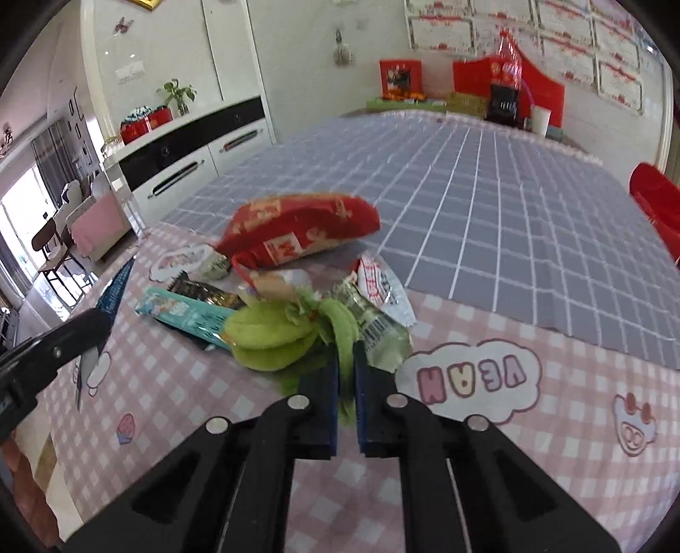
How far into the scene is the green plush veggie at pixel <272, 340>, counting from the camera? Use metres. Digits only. 0.134
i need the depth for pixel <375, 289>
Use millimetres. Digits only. 173
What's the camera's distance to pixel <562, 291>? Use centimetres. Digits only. 15.8
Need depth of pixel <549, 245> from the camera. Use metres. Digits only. 0.196
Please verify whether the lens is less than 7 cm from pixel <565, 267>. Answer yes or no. no
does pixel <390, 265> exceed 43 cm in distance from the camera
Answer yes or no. no
